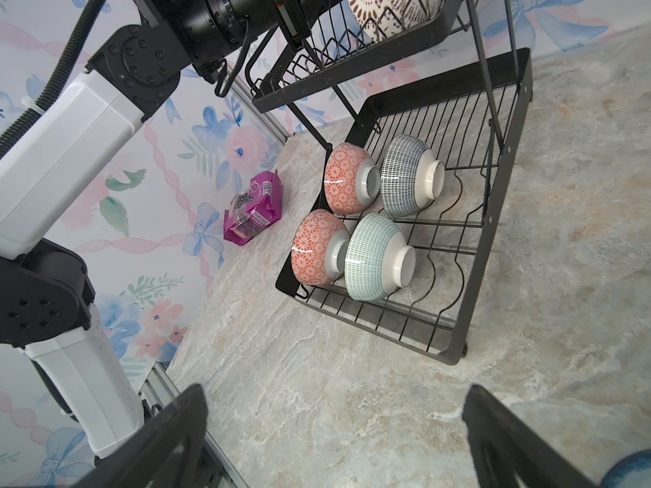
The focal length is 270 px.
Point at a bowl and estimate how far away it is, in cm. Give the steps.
Pixel: (318, 251)
Edges: (312, 285), (326, 210)
Apparent size = √((326 − 312)² + (285 − 210)²) = 76 px
Actual size ≈ 10.5 cm
Distance = focal length × actual size ÷ apparent size = 270 × 10.5 ÷ 76 = 37.3 cm
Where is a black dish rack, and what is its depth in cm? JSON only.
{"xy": [454, 109], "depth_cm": 49.0}
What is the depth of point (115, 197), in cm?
62.2
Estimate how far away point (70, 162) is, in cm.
25.5
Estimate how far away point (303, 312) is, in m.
0.490
